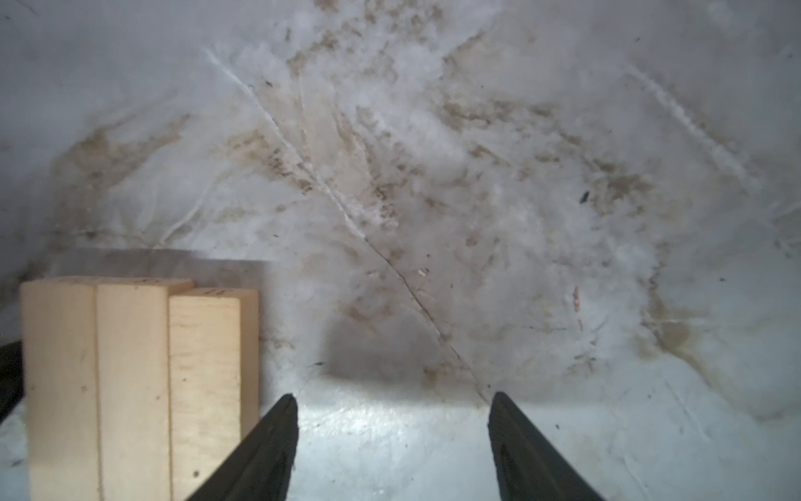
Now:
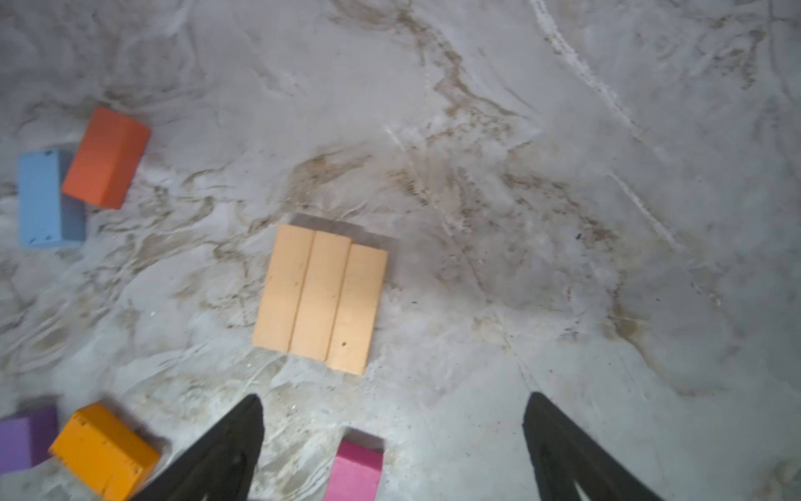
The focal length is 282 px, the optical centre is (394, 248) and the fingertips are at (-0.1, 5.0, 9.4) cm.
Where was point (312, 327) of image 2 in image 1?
[133, 457]
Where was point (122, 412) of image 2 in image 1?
out of view
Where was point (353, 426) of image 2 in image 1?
out of view
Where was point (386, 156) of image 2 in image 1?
[219, 111]
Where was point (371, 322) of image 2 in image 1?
[235, 428]
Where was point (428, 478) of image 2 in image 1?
out of view
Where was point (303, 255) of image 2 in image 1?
[83, 335]
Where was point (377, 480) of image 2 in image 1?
out of view
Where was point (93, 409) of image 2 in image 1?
out of view
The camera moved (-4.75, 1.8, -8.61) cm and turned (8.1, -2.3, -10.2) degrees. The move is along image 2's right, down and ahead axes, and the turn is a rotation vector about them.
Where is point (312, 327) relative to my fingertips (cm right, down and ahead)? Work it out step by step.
In image 1: (133, 457)
Lens distortion: small
Corrected for the turn = (133, 457) rotated by (-8.1, 2.3, 10.2) degrees = (88, 460)
Parallax in x = 88 - 312 = -224 px
Pixels from centre = 88 - 394 = -306 px
Depth = (focal length · move right - pixels from centre · move ahead) / parallax = (282 · (-4.75) - (-306) · (-8.61)) / (-224) = (-1339.5 - 2634.66) / (-224) = -3974.16 / (-224) = 17.7 cm
Right of the camera ≈ -5.2 cm
Down from the camera ≈ 4.7 cm
From the fingertips = (right, down, depth) - fingertips = (-5.2, 4.7, 17.7) - (-0.1, 5.0, 9.4) = (-5.1, -0.3, 8.3) cm
Would closing now pinch that exact spot? no
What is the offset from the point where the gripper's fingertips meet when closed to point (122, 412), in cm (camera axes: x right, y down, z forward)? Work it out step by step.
In image 1: out of view, so can't triangulate
Depth ≈ 19.2 cm
Right of the camera ≈ -18.6 cm
Down from the camera ≈ 10.5 cm
From the fingertips = (right, down, depth) - fingertips = (-18.6, 10.5, 19.2) - (-0.1, 5.0, 9.4) = (-18.5, 5.5, 9.8) cm
Would closing now pinch that exact spot? no
